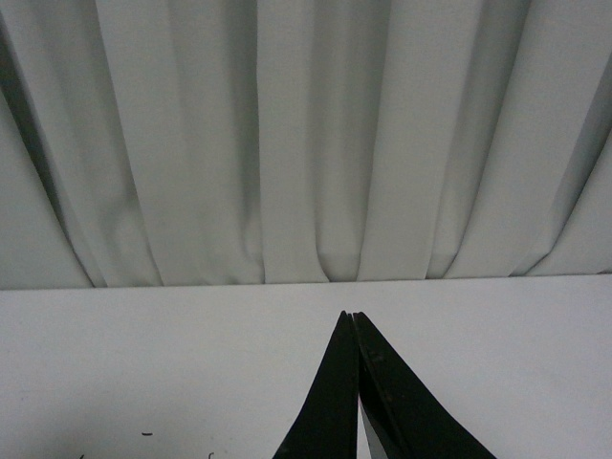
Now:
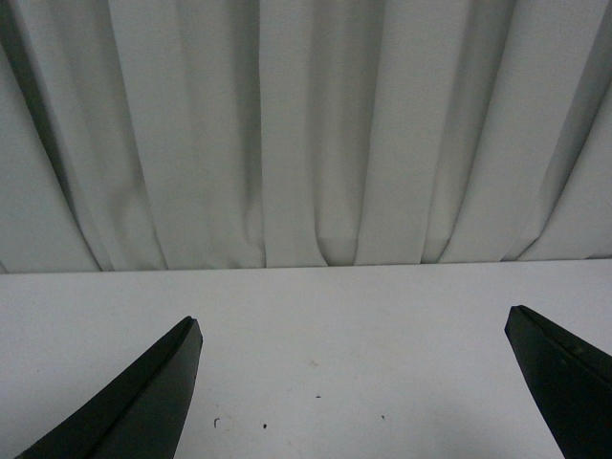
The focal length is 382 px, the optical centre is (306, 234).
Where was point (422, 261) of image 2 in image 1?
[427, 277]
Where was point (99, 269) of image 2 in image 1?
[92, 285]
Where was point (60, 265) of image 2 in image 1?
[50, 281]
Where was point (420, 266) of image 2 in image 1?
[425, 281]
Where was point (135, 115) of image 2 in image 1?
[126, 126]
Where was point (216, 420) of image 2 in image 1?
[210, 455]
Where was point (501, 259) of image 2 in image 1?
[510, 274]
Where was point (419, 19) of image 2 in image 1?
[427, 25]
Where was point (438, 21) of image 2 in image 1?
[448, 27]
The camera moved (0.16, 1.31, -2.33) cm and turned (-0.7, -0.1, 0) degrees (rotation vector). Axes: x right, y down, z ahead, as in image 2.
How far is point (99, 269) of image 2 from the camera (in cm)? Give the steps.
In image 1: (92, 285)
Lens distortion: small
Corrected for the turn = (92, 285) rotated by (0.7, 0.1, 0) degrees = (93, 280)
Parallax in y = 280 - 269 = 11 px
Pixels from centre = 280 - 234 = 46 px
Depth = (focal length * move down - pixels from centre * move ahead) / parallax = (382 * 1.31 - 46 * (-2.33)) / 11 = (500.42 - (-107.18)) / 11 = 607.6 / 11 = 55.2 cm
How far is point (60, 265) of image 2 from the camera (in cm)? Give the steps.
In image 1: (50, 281)
Lens distortion: small
Corrected for the turn = (50, 281) rotated by (0.7, 0.1, 0) degrees = (51, 276)
Parallax in y = 276 - 265 = 11 px
Pixels from centre = 276 - 234 = 42 px
Depth = (focal length * move down - pixels from centre * move ahead) / parallax = (382 * 1.31 - 42 * (-2.33)) / 11 = (500.42 - (-97.86)) / 11 = 598.28 / 11 = 54.4 cm
